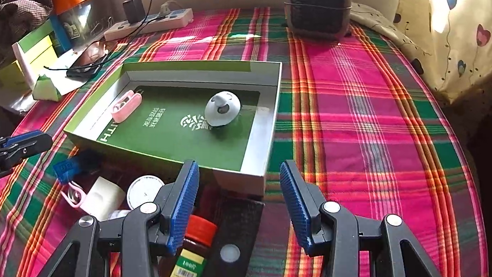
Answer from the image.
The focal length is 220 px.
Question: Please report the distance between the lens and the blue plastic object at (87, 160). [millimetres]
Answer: 198

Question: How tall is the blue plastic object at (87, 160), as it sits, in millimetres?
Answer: 31

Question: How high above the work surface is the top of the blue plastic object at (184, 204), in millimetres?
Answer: 95

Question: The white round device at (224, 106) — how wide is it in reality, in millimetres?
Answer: 41

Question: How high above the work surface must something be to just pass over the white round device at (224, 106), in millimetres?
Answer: 26

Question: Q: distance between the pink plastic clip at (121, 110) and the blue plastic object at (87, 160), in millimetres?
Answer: 78

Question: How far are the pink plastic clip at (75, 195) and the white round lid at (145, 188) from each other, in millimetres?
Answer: 98

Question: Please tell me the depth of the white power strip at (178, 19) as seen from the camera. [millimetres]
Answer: 467

